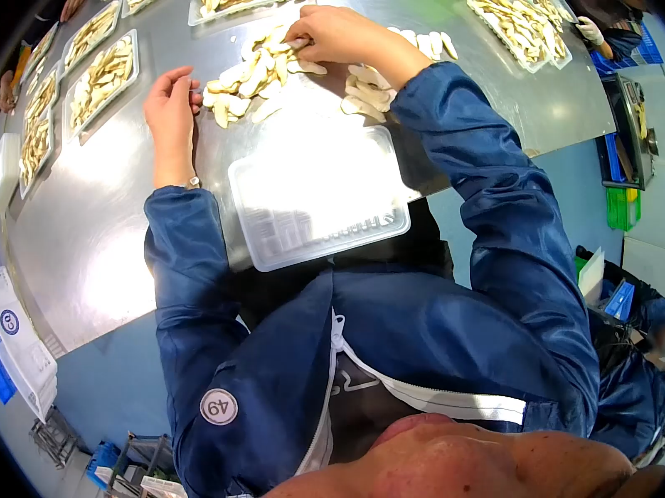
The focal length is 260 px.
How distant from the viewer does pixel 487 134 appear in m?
0.20

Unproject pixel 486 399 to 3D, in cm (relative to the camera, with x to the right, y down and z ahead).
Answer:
(8.5, 8.5, 10.5)

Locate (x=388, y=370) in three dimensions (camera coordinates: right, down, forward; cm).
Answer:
(3.8, 8.4, 16.0)

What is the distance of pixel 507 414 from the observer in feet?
0.32

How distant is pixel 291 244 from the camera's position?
34.1 centimetres

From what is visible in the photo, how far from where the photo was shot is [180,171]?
0.850 feet

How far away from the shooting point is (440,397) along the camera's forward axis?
11.5cm

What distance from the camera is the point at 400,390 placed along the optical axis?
0.432 feet

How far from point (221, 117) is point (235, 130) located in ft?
0.09

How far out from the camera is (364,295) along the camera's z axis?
0.22 m

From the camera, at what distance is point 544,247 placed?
16.5cm

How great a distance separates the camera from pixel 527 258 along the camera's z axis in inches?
6.95

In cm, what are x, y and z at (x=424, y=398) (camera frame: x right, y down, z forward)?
(5.1, 8.5, 12.0)
